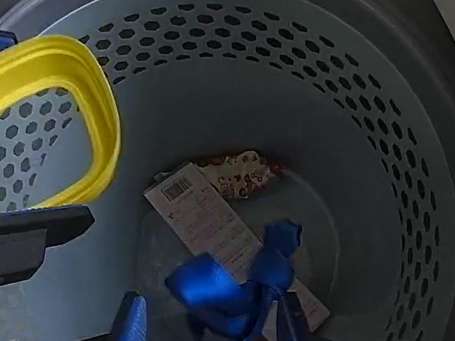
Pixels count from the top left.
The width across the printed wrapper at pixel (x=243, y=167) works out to 1.6 inches.
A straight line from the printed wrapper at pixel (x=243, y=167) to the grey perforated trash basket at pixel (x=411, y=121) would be 8.9 inches long.
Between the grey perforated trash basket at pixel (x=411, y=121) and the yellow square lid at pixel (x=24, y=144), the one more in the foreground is the grey perforated trash basket.
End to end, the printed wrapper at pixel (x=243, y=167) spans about 2.5 inches.
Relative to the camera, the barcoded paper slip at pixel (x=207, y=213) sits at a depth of 14.8 inches.
